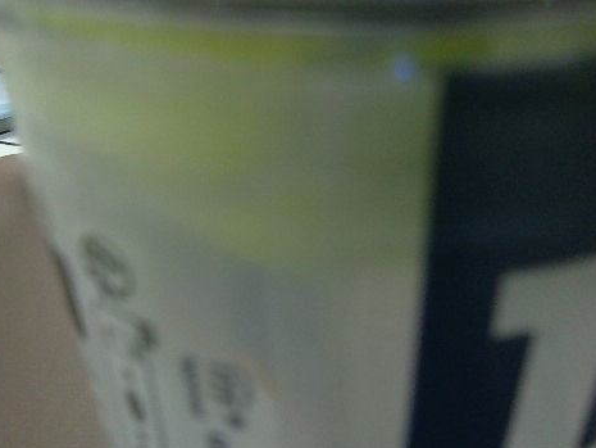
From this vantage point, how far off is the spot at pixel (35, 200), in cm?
About 42.3 cm.
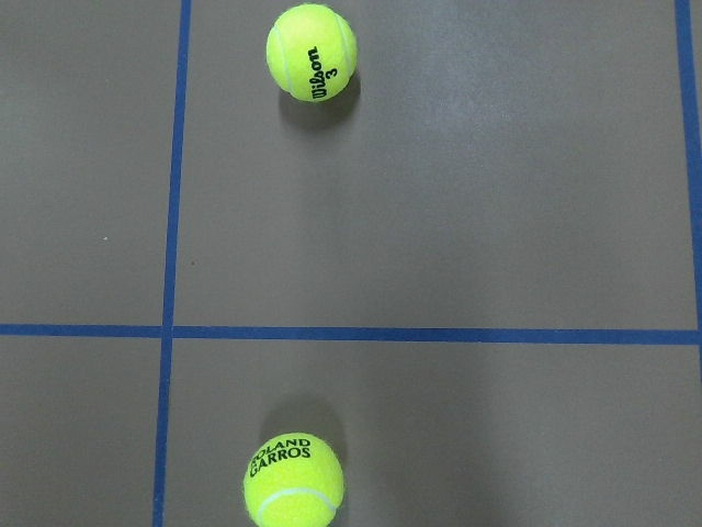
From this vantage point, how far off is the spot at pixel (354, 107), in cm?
About 41.2 cm.
